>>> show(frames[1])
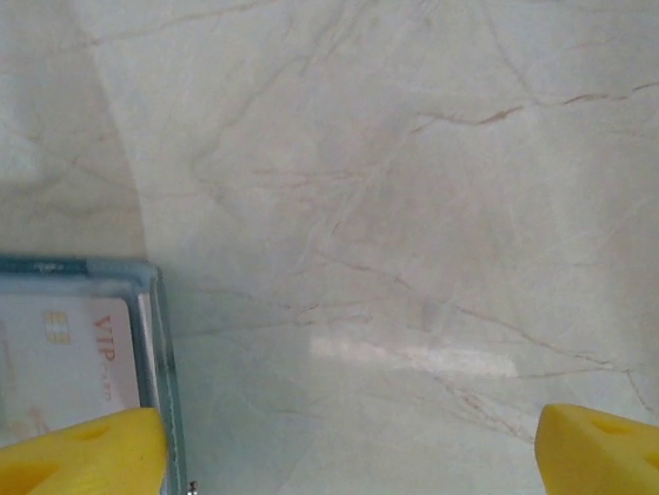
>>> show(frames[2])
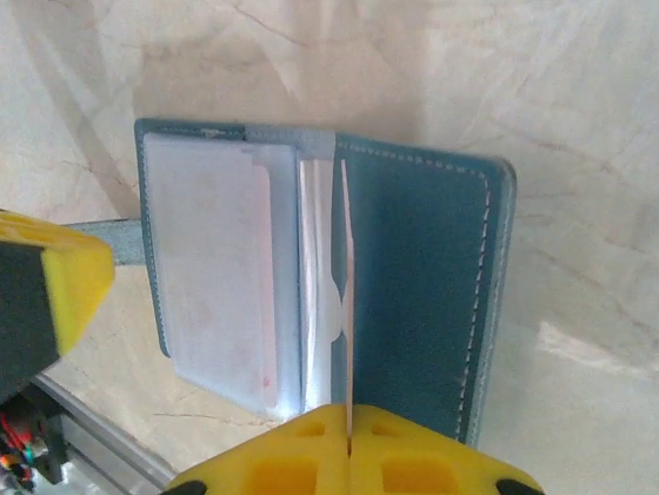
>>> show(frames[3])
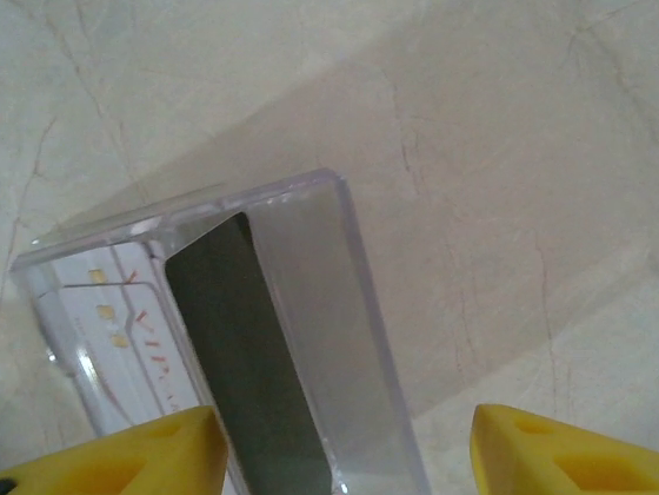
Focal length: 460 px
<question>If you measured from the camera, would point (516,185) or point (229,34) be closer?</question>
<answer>point (229,34)</answer>
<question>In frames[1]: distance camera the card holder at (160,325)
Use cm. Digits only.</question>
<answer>16</answer>
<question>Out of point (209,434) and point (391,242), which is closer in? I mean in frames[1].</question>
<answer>point (391,242)</answer>
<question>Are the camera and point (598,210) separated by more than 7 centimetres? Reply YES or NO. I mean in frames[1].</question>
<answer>YES</answer>
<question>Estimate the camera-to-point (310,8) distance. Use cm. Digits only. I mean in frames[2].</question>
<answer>13</answer>
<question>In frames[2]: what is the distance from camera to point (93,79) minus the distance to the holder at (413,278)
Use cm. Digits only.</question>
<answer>8</answer>
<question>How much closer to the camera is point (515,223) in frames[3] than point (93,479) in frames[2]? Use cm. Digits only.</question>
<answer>15</answer>
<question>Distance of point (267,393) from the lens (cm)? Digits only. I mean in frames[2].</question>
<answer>16</answer>
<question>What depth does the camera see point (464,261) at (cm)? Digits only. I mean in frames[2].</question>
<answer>11</answer>
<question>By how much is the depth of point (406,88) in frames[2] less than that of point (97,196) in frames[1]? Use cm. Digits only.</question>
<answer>4</answer>
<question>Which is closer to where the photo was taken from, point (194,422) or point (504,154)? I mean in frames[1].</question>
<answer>point (504,154)</answer>
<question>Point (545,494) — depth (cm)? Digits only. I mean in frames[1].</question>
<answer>15</answer>
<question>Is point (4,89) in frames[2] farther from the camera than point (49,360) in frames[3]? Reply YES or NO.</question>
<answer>YES</answer>
